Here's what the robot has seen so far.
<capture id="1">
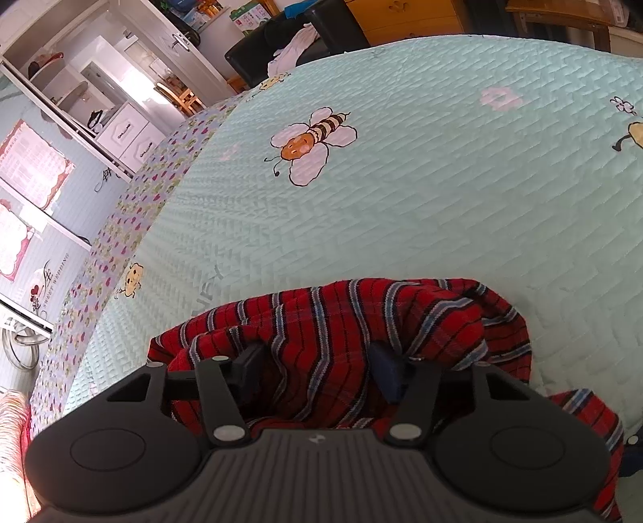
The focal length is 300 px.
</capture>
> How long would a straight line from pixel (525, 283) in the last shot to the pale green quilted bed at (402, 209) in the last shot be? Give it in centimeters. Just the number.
12.5
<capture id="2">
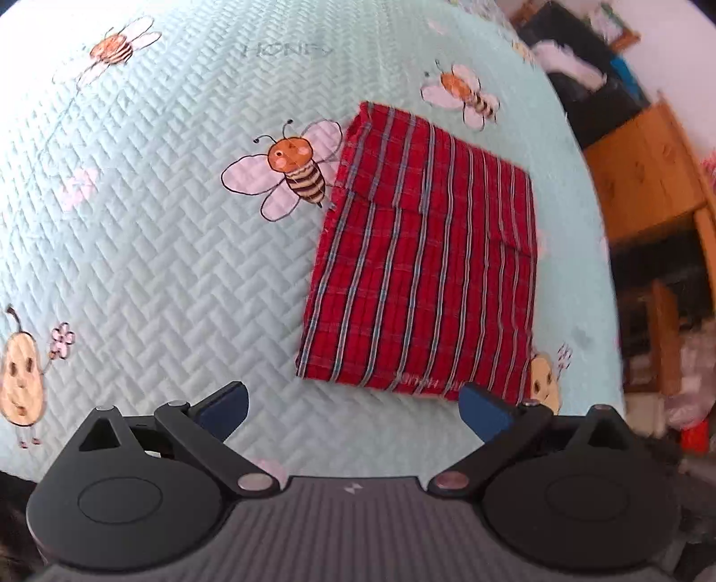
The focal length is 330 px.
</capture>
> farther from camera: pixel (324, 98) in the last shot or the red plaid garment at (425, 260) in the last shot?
pixel (324, 98) in the last shot
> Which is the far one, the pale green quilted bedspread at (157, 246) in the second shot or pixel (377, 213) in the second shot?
pixel (377, 213) in the second shot
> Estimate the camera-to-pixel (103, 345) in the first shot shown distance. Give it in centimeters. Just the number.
49.0
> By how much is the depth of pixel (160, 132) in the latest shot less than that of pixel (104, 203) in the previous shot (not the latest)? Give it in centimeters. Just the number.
131.6
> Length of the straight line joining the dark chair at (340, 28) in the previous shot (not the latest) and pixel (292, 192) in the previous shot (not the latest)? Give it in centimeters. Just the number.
99.2
